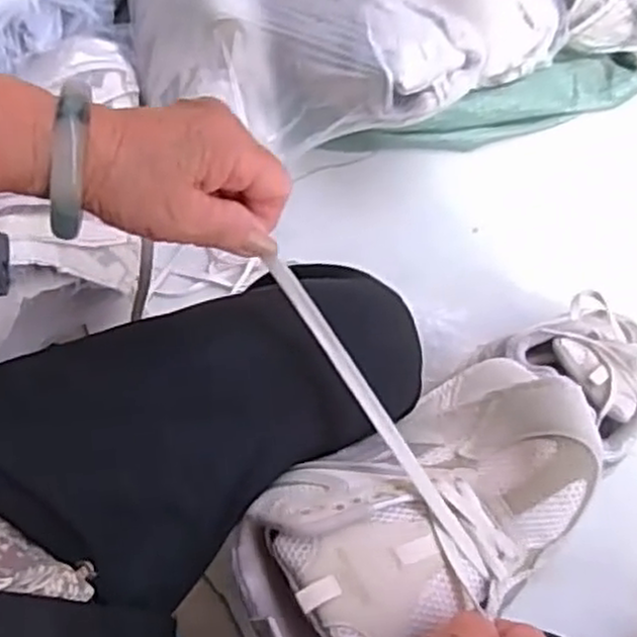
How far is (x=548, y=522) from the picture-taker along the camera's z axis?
389 millimetres

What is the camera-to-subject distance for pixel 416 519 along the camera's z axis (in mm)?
379

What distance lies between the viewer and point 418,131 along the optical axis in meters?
0.955

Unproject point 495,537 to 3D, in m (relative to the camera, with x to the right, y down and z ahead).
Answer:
(0.088, 0.113, 0.383)

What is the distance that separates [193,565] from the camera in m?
0.401

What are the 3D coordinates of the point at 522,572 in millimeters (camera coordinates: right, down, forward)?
(104, 135, 395)

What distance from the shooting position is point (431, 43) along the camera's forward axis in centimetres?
82.0

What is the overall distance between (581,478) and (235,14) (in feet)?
2.019

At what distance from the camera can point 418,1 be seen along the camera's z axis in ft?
2.743

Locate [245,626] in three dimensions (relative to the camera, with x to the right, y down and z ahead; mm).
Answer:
(-78, 321, 745)

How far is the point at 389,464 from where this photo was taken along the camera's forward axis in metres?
0.410

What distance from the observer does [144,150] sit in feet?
1.043

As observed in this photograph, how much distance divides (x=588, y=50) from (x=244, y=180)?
80.7 centimetres

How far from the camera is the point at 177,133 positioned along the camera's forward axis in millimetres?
326
